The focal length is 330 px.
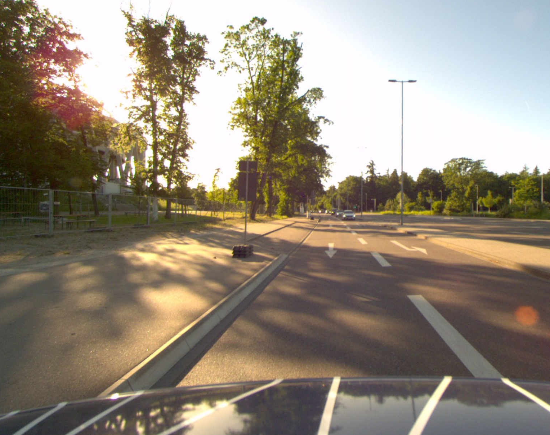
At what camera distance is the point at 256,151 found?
1539 inches

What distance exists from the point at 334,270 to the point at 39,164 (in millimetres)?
27114

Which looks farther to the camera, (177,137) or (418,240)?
(177,137)

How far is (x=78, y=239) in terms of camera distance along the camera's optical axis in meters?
15.9

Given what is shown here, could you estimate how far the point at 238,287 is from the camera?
22.8ft

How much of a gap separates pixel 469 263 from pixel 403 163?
18.9m

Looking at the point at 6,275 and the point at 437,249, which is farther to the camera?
the point at 437,249

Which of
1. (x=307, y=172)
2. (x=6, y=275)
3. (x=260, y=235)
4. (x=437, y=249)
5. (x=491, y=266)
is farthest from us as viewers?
(x=307, y=172)

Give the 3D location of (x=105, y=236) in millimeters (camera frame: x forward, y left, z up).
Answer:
(17120, 7572, -887)

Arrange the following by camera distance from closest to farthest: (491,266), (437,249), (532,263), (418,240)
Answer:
1. (532,263)
2. (491,266)
3. (437,249)
4. (418,240)

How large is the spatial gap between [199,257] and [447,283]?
7.52 m

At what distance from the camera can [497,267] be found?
304 inches

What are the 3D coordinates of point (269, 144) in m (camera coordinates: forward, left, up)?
(33.68, 0.25, 7.33)

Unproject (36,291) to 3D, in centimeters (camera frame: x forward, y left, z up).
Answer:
(699, 422, -134)

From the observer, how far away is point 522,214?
36.8 m

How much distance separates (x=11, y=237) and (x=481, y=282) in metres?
18.4

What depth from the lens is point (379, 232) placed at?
68.2 ft

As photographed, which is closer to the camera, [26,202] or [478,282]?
[478,282]

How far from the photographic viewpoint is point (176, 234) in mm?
18839

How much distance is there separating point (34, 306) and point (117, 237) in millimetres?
11492

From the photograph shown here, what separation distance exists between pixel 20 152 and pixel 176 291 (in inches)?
1074

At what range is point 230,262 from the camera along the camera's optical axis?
10.2m

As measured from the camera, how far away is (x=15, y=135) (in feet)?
89.1
